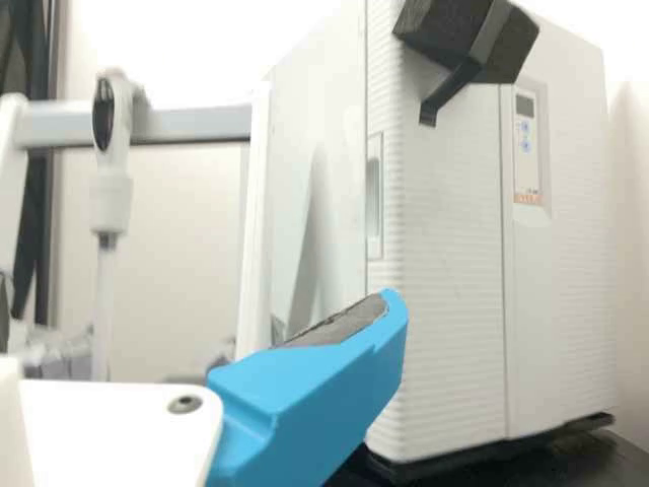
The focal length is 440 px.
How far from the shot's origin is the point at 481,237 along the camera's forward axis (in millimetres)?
403

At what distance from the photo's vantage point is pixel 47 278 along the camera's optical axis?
1.123m

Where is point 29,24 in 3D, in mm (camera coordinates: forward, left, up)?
(1077, 722, 529)

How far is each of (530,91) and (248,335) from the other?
1.179ft

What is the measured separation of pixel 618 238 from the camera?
0.538 m

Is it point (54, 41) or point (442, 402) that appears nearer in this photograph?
point (442, 402)

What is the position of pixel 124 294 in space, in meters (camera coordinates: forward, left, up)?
(0.983, 0.451, -0.114)

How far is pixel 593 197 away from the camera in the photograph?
489mm

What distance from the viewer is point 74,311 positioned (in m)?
1.122

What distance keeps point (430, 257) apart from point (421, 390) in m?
0.110

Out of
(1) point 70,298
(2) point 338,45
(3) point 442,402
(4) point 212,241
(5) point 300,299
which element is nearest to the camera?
(3) point 442,402

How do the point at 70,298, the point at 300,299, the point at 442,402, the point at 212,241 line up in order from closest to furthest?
the point at 442,402 < the point at 300,299 < the point at 212,241 < the point at 70,298

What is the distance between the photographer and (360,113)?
15.82 inches

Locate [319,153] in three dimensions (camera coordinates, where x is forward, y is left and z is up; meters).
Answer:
(0.459, 0.009, 0.093)

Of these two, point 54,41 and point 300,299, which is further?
point 54,41

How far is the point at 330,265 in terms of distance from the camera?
17.58 inches

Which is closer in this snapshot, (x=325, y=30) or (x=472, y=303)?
(x=472, y=303)

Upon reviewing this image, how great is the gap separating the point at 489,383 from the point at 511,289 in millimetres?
89

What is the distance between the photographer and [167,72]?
1.024 metres

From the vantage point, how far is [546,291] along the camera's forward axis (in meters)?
0.443

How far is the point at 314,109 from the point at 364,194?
129mm

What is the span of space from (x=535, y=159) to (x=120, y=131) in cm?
39.1

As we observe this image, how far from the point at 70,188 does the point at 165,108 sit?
881mm
